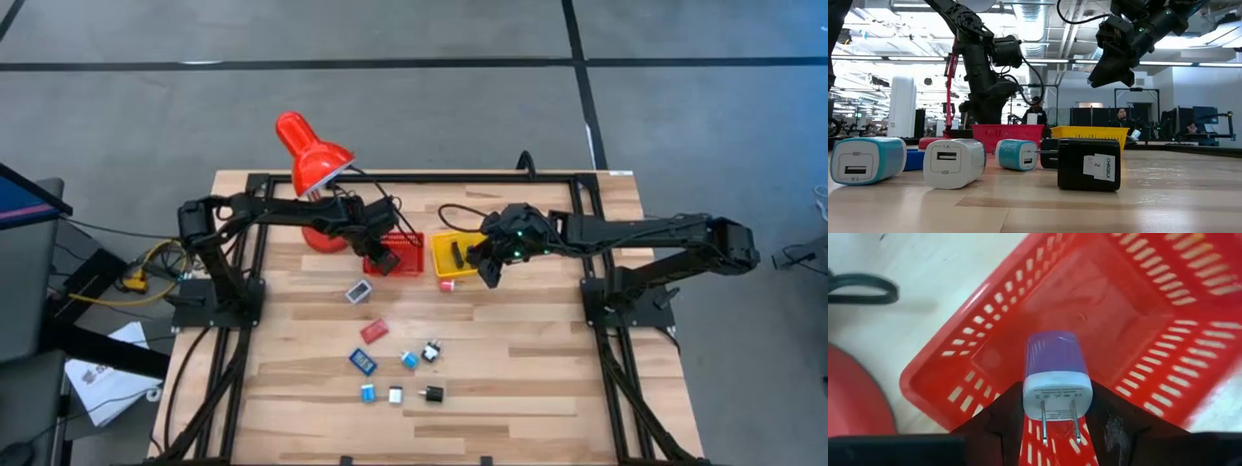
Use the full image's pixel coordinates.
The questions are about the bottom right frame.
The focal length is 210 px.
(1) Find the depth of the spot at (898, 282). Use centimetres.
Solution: 13 centimetres from the camera.
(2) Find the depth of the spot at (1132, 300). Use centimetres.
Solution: About 15 centimetres.
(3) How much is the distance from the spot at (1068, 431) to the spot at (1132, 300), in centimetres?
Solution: I get 11 centimetres.
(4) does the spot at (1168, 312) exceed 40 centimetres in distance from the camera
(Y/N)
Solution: N
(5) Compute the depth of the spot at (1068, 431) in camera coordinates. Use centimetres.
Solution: 15 centimetres, roughly.
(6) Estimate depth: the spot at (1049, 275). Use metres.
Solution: The spot at (1049, 275) sits about 0.14 metres away.
